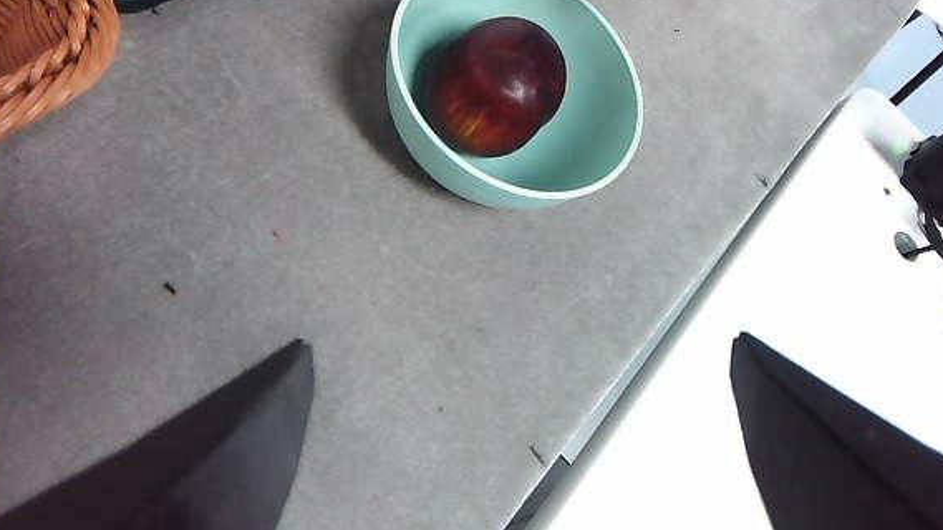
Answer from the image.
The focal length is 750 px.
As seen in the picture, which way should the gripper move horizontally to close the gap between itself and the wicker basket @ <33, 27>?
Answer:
left
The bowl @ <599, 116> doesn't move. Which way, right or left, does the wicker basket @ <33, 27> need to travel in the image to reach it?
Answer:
right
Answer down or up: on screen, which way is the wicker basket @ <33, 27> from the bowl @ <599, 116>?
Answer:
up
